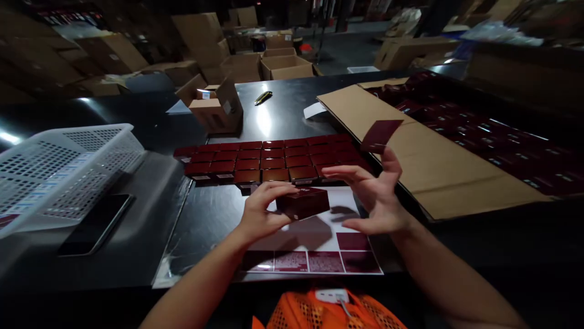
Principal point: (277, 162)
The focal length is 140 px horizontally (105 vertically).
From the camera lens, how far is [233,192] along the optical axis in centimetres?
37.8

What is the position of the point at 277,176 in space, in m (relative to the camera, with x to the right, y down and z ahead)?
(-0.001, 0.045, 0.337)

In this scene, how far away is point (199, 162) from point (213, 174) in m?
0.07

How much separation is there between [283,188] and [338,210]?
193mm

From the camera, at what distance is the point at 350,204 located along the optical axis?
0.34 metres

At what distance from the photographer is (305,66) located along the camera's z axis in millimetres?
1634

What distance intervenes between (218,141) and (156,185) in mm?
312

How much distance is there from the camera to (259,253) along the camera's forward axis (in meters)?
0.27

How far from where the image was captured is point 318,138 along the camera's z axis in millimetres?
417

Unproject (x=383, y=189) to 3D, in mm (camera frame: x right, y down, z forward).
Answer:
(134, 47, 182)

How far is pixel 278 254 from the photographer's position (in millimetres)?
273

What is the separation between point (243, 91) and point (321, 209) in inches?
35.87

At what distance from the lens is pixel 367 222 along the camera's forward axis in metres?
0.16

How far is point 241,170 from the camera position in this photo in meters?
0.36

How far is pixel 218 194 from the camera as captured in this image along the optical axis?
14.88 inches

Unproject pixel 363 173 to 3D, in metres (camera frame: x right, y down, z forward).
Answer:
(0.122, 0.023, 0.206)

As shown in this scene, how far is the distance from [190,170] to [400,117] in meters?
0.61
